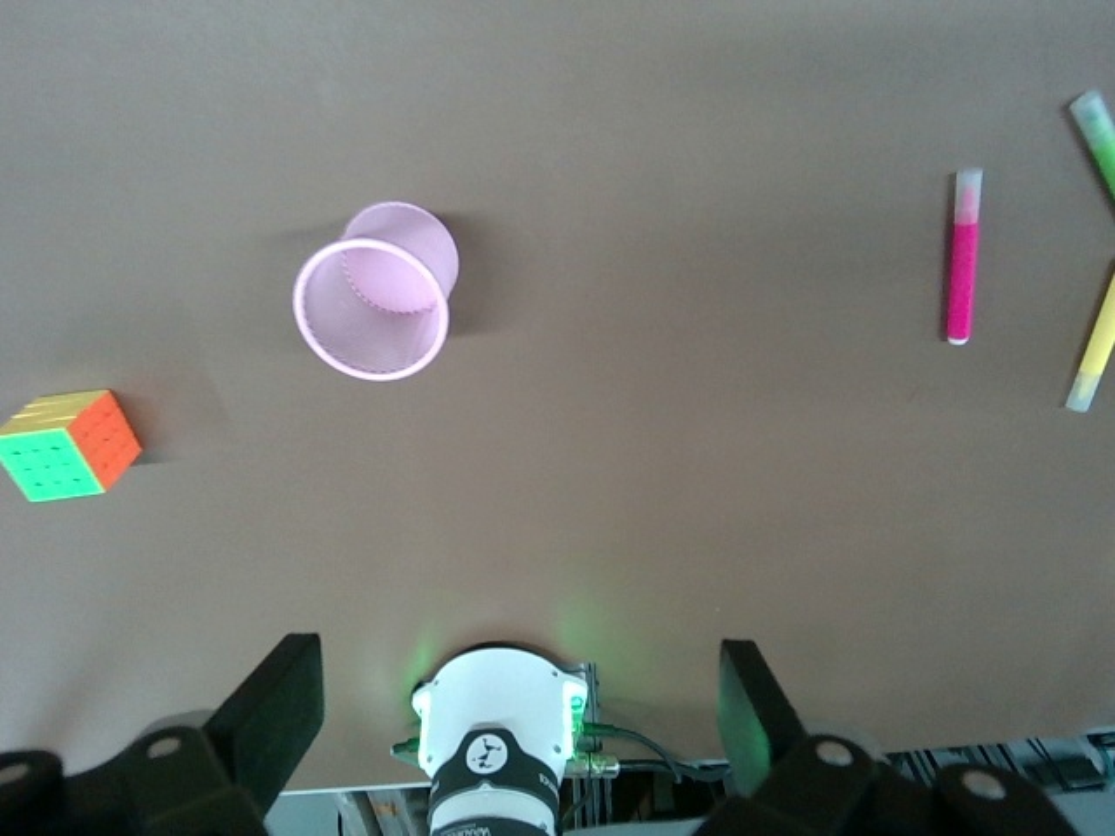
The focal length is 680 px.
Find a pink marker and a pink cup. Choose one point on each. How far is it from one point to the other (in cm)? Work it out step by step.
Pink marker: at (962, 258), depth ≈ 48.7 cm
Pink cup: at (370, 314), depth ≈ 48.2 cm
Offset in the image plane ≈ 43.0 cm
Depth offset = 48.7 - 48.2 = 0.5 cm
Distance = √(offset in the image plane² + depth offset²) = √(43.0² + 0.5²) = 43.0 cm
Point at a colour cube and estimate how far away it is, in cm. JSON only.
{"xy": [72, 444], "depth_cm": 49.2}
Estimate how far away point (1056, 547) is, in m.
0.648
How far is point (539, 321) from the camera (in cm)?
51.2
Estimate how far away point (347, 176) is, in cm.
45.3
